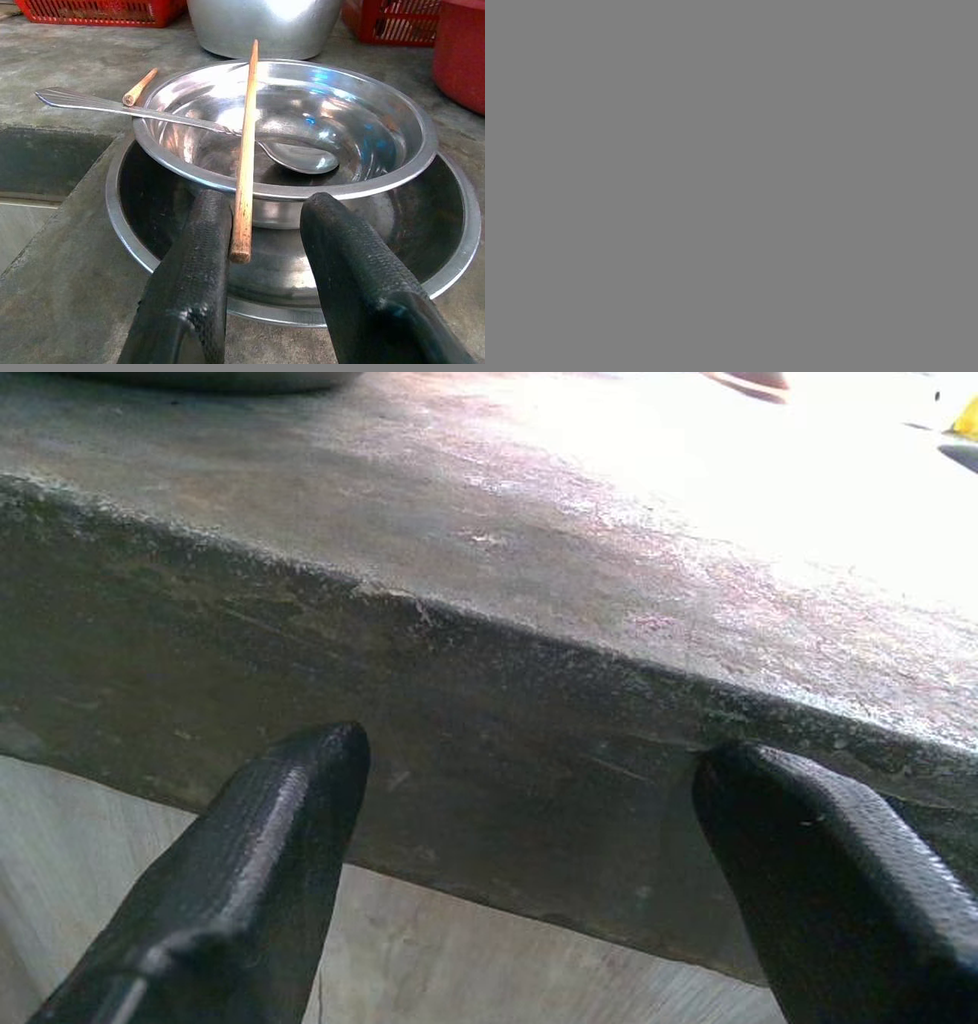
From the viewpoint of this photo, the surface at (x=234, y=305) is 0.105 m away.
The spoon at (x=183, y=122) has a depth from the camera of 0.169 m.
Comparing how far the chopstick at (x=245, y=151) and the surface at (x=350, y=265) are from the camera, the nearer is the surface at (x=350, y=265).
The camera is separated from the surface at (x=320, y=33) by 0.371 m.
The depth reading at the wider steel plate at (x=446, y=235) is 0.134 m.
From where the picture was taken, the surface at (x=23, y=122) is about 0.250 m away.
